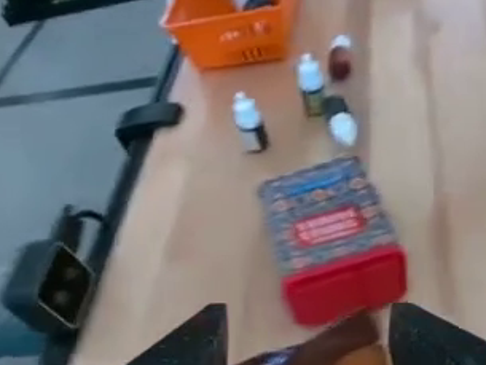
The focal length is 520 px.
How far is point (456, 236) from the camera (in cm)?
30.9
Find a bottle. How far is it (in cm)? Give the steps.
Location: (309, 72)
Edge pixels: (311, 56), (311, 115)
Size in pixels = 115 - 56 = 59 px
Physical size ≈ 4.4 cm
Distance = focal length * physical size / size in pixels = 520 * 4.4 / 59 = 38.8 cm
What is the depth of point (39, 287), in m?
0.305
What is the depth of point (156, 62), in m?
2.247
